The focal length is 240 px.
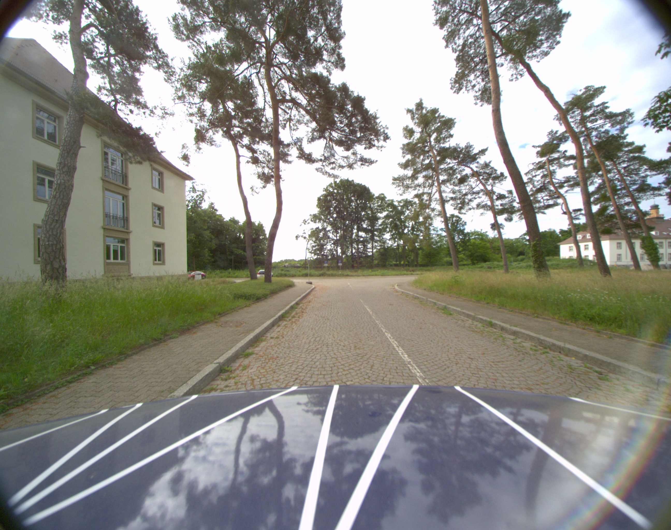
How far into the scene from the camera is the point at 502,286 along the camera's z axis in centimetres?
878

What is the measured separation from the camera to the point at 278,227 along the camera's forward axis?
16.3m

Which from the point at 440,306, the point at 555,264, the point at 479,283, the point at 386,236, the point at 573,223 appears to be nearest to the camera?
the point at 440,306

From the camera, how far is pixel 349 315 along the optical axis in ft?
27.4

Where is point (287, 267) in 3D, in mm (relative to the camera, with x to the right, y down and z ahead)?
(-14353, 86, 68853)

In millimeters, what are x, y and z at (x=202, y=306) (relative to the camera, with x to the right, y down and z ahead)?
(-4134, 1193, 7221)

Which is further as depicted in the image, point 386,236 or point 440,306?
point 386,236

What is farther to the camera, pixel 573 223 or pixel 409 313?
pixel 573 223

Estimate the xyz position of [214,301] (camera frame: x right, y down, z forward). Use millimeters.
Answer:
(-4102, 1128, 7901)

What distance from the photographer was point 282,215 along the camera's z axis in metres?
16.4

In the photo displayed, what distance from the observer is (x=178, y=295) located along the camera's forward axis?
6555mm

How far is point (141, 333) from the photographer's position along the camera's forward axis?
475 cm

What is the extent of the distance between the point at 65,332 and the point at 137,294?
173 centimetres

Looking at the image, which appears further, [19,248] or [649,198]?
[649,198]

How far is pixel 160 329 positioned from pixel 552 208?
50671 mm

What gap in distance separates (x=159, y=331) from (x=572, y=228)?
43964 mm

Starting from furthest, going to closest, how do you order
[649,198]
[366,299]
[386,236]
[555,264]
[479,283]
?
[386,236] → [555,264] → [649,198] → [366,299] → [479,283]

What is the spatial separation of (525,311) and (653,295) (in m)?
3.53

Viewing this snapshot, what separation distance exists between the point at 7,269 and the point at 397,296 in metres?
20.5

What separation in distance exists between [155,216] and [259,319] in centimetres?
2158

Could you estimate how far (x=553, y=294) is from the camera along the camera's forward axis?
7674 millimetres

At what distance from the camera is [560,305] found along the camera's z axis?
22.0ft

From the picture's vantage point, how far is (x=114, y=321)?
480cm
